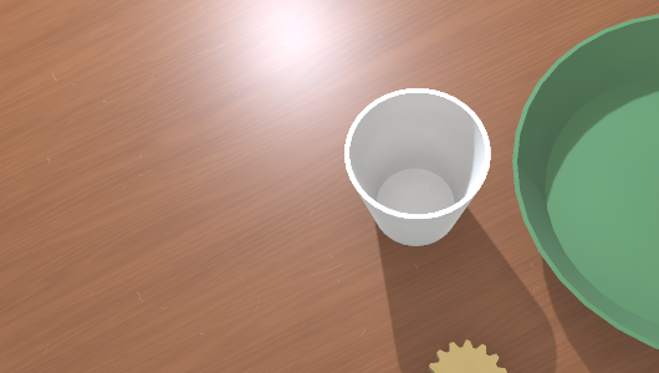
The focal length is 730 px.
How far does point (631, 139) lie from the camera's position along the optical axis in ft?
1.732

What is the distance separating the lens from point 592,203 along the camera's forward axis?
0.513 metres

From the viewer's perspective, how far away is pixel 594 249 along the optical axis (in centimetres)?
50.1

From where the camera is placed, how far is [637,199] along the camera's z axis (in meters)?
0.511

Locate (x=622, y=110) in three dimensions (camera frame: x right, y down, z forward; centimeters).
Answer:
(21.0, -5.5, 53.7)

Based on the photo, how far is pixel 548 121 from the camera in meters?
0.521

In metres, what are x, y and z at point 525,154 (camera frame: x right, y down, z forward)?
(0.131, -0.021, 0.498)

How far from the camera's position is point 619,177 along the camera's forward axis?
0.519 metres

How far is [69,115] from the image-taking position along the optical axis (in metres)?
0.587

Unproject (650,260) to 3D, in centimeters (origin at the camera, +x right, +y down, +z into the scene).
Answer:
(21.1, 4.8, 49.5)

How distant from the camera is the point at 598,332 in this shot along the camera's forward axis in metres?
0.485

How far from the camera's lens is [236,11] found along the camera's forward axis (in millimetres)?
609
